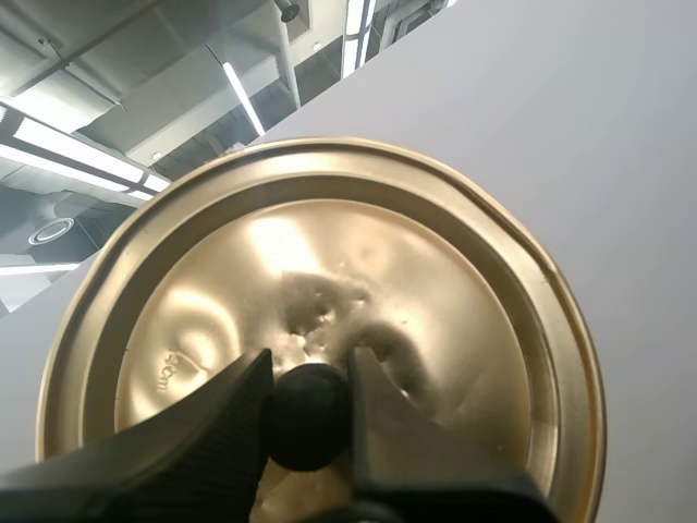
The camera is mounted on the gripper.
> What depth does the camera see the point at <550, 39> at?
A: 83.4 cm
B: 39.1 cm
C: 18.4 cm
B
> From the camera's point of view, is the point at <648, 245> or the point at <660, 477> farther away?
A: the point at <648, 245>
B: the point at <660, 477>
A
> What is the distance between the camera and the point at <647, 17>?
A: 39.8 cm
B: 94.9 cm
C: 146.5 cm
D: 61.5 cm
A
